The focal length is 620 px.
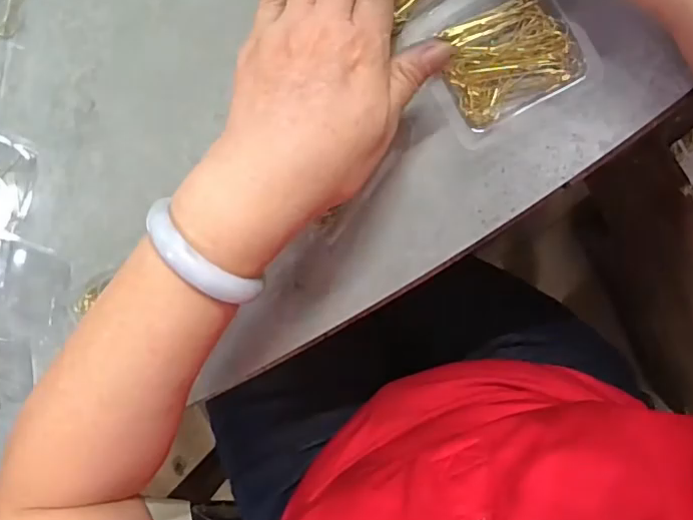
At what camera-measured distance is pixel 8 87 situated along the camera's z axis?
37.8 centimetres

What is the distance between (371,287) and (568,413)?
13.5 cm

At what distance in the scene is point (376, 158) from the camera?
28.5 cm

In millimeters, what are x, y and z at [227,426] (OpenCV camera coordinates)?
(-102, 150, 533)

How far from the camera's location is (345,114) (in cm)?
26.7

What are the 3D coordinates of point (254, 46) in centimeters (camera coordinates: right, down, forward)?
(-4.1, -10.2, 28.2)

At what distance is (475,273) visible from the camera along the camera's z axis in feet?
1.89

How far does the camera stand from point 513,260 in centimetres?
103.2

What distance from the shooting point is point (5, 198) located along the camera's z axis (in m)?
0.39

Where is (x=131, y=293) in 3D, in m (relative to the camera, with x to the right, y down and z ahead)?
(-0.095, 0.015, 0.261)

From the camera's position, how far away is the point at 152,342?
0.26 m

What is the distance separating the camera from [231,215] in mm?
255

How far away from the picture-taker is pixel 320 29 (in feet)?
0.91
